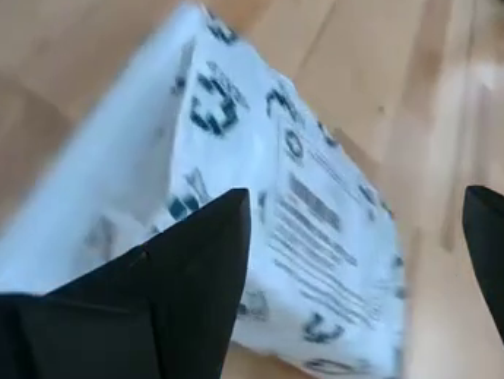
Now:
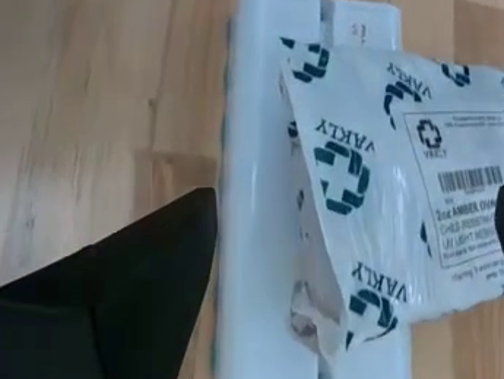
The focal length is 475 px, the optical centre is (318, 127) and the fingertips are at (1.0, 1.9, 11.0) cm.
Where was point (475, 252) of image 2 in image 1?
[299, 260]
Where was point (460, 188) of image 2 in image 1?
[306, 203]
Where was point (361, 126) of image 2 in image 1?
[244, 90]
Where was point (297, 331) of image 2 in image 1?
[91, 240]
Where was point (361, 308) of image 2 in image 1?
[181, 212]
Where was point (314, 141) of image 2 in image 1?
[202, 69]
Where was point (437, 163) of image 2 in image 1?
[293, 166]
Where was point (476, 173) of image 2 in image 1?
[322, 206]
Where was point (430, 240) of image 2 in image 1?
[267, 211]
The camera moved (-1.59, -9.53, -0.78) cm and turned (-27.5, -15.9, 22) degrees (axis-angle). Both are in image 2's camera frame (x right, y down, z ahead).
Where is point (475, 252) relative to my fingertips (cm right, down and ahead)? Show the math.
Same point in image 1: (299, 260)
Lens distortion: small
With the camera's turn undone = (299, 260) rotated by (27.5, 15.9, -22) degrees = (440, 3)
Disparity in y = 3 - 252 = -249 px
Pixels from centre = 3 - 127 = -124 px
Depth = (focal length * move down - pixels from centre * move ahead) / disparity = (475 * (-9.53) - (-124) * (-0.78)) / (-249) = (-4526.75 - 96.72) / (-249) = -4623.47 / (-249) = 18.6 cm
Right of the camera = (x - centre x) * depth / focal length = (475 - 318) * 18.6 / 475 = 6.1 cm
Down from the camera = (y - centre y) * depth / focal length = (252 - 127) * 18.6 / 475 = 4.9 cm
From the fingertips = (right, down, depth) - fingertips = (6.1, 4.9, 18.6) - (1.0, 1.9, 11.0) = (5.1, 3.0, 7.6) cm
Would closing now pinch that exact spot? no
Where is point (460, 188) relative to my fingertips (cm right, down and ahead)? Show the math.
Same point in image 1: (306, 203)
Lens distortion: small
With the camera's turn undone = (306, 203) rotated by (27.5, 15.9, -22) degrees = (427, -57)
Disparity in y = -57 - 188 = -245 px
Pixels from centre = -57 - 127 = -184 px
Depth = (focal length * move down - pixels from centre * move ahead) / disparity = (475 * (-9.53) - (-184) * (-0.78)) / (-245) = (-4526.75 - 143.52) / (-245) = -4670.27 / (-245) = 19.1 cm
Right of the camera = (x - centre x) * depth / focal length = (460 - 318) * 19.1 / 475 = 5.7 cm
Down from the camera = (y - centre y) * depth / focal length = (188 - 127) * 19.1 / 475 = 2.5 cm
From the fingertips = (right, down, depth) - fingertips = (5.7, 2.5, 19.1) - (1.0, 1.9, 11.0) = (4.7, 0.6, 8.1) cm
Would closing now pinch that exact spot? no
